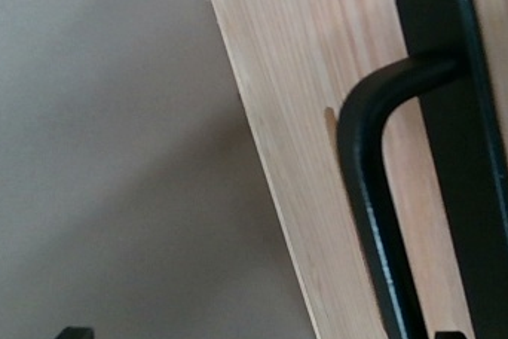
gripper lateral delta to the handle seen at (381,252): right: 3.1cm
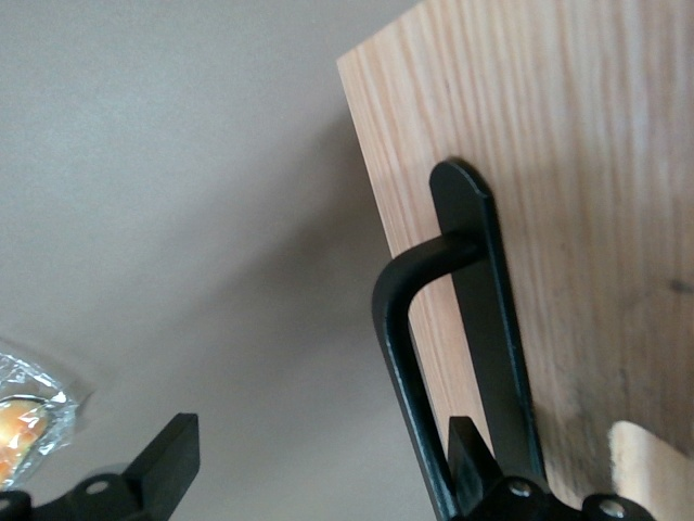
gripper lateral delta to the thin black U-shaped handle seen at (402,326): right: 2.8cm
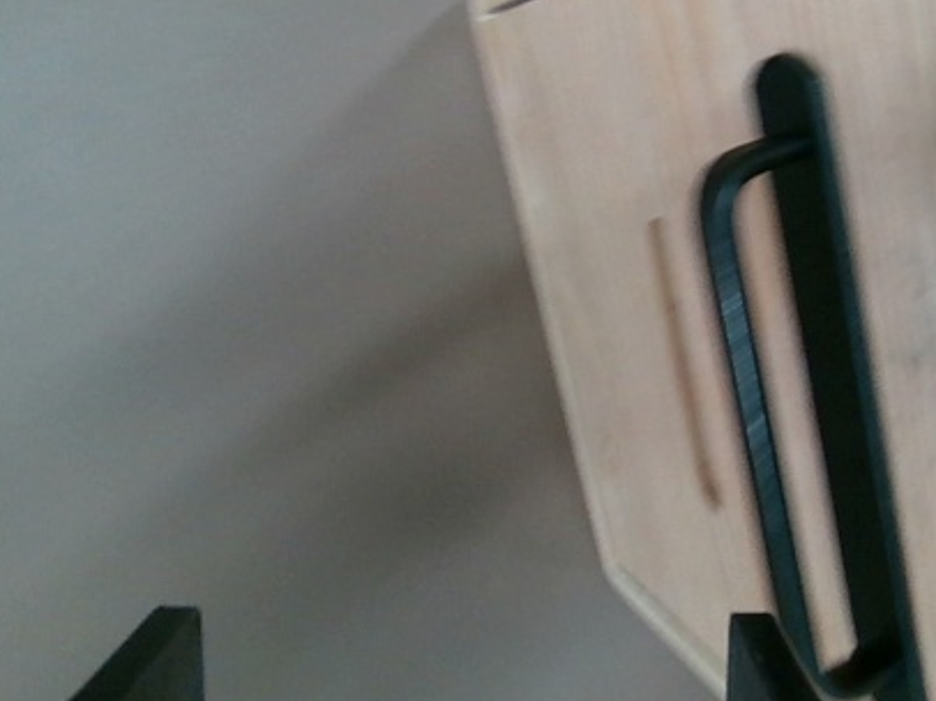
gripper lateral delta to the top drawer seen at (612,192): right: 4.7cm
